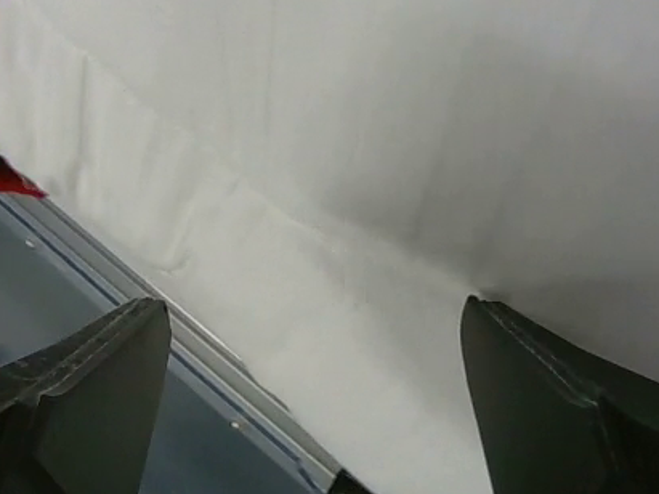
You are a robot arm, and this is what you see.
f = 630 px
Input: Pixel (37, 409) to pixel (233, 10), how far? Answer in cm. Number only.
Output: 10.4
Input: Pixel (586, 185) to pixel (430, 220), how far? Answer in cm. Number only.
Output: 3.8
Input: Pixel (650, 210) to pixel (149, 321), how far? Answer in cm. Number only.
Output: 9.9
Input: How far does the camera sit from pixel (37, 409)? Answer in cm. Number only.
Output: 8.1
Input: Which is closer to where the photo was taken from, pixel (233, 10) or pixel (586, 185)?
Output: pixel (586, 185)
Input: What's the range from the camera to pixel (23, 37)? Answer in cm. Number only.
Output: 21.1
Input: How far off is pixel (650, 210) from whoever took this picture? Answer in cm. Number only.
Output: 11.3
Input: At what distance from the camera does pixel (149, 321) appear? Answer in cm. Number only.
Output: 13.3
